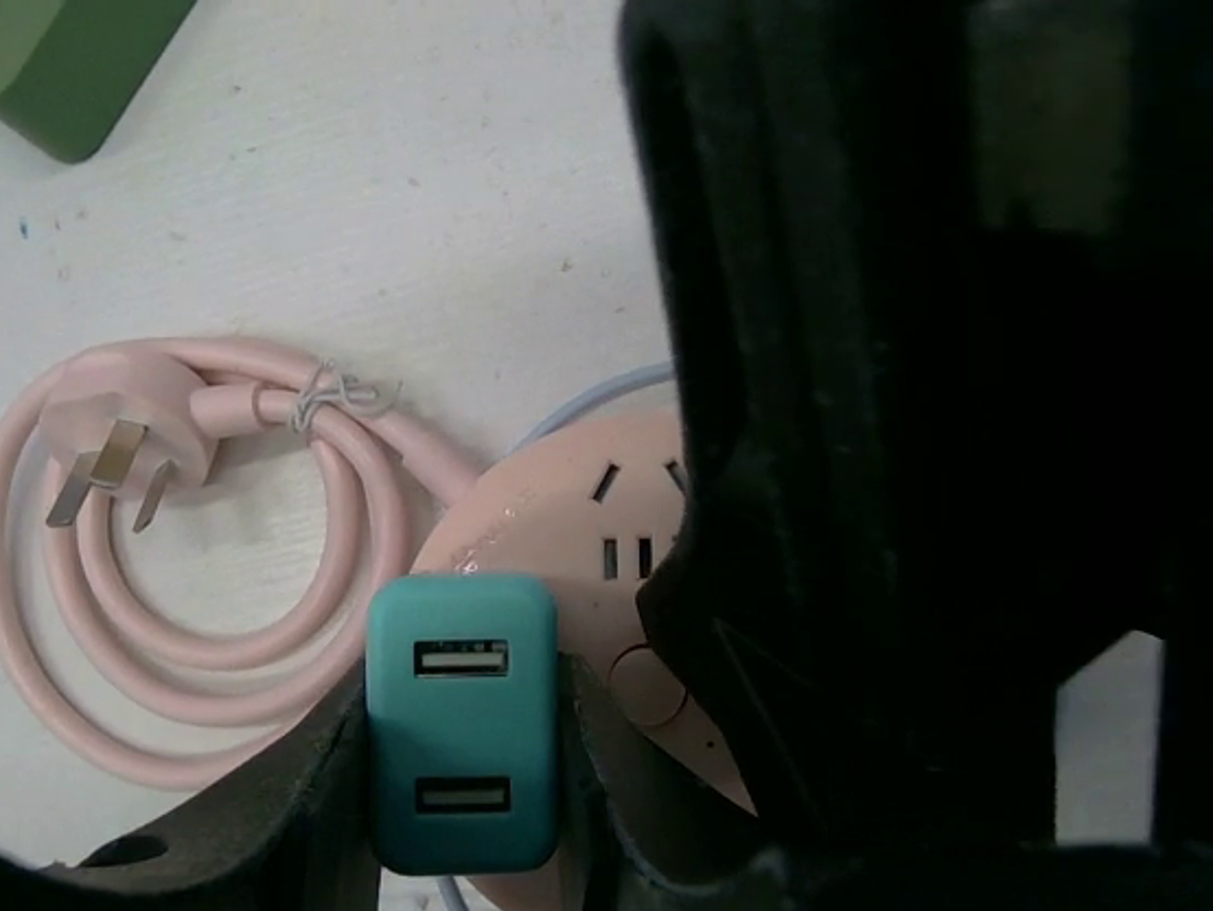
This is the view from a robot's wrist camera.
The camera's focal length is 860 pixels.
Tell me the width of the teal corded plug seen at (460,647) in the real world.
2.5 centimetres
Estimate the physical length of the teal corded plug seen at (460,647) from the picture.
3.9 centimetres
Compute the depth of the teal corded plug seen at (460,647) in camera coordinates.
11.4 centimetres
